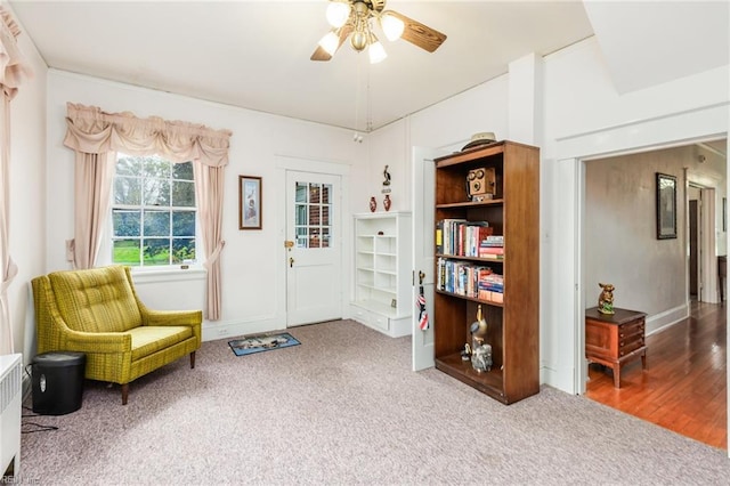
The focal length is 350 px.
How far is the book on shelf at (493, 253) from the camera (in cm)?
279.7
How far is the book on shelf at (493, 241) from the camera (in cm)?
281.6
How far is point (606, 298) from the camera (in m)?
3.328
